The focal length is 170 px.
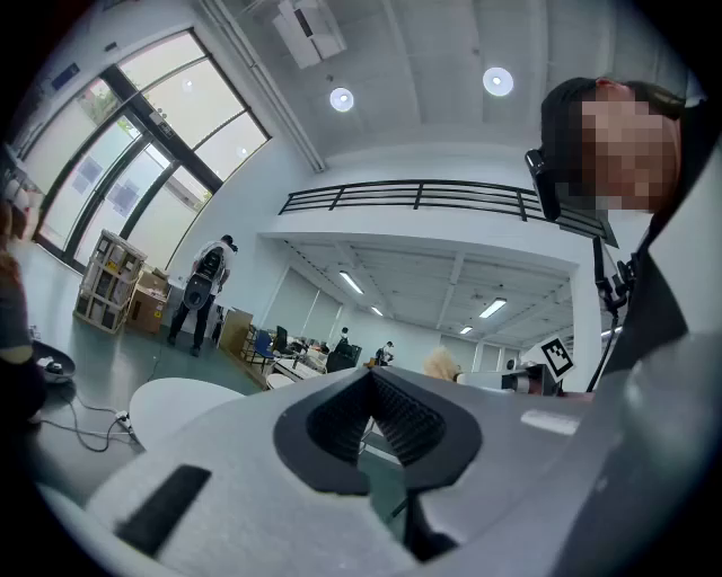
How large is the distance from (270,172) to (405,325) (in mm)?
6214

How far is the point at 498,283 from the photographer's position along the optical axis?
2.595m

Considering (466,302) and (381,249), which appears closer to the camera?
(381,249)

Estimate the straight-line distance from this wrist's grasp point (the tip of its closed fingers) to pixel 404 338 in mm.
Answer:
6200

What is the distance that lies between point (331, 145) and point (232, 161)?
273.7cm

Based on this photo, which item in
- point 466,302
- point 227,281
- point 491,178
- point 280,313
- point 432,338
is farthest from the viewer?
point 432,338

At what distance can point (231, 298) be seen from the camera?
3.115m

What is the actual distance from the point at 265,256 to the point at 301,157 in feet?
9.721

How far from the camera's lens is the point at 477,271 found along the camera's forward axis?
2.541 m

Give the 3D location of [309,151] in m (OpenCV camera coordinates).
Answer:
(-1.488, -3.504, 3.714)

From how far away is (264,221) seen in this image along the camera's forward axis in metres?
3.565

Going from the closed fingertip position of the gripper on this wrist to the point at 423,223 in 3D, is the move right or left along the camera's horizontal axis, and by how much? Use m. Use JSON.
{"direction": "right", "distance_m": 0.707}

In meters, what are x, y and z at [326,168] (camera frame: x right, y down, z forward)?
(-1.098, -3.223, 4.156)

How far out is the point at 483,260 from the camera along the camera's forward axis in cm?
229.0

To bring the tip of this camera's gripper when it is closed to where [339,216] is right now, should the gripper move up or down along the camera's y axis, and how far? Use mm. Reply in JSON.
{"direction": "up", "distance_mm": 1117}

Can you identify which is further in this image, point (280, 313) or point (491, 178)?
point (280, 313)

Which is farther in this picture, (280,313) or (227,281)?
(280,313)

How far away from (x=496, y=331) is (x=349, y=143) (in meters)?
6.998

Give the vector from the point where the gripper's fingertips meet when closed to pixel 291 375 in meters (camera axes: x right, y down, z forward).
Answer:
(-0.839, 0.980, 1.572)

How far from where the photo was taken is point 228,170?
2.636 metres

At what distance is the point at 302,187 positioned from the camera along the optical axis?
4153mm

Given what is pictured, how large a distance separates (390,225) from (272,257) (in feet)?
10.674

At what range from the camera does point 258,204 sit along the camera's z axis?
3341 mm

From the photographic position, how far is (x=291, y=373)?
170.2cm

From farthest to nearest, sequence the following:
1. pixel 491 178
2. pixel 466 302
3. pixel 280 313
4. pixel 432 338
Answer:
1. pixel 432 338
2. pixel 280 313
3. pixel 466 302
4. pixel 491 178

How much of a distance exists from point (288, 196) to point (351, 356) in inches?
164.35

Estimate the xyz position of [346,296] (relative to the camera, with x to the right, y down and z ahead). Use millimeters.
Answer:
(-764, 527, 6767)
